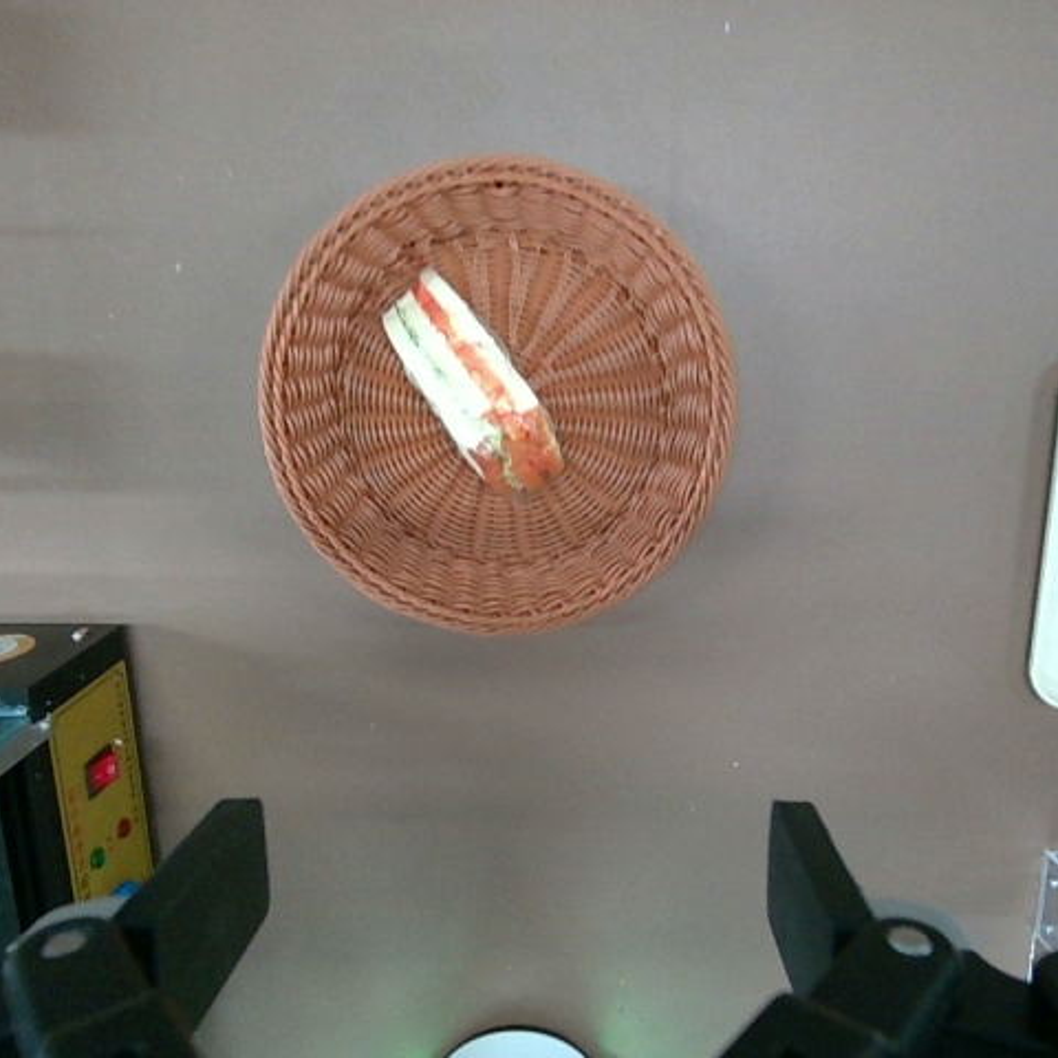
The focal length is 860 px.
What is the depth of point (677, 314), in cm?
53.1
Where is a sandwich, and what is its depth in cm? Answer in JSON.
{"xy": [470, 380], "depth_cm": 47.1}
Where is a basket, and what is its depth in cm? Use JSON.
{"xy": [351, 530], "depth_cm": 55.7}
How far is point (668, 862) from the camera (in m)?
0.670
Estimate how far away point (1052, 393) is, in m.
0.587
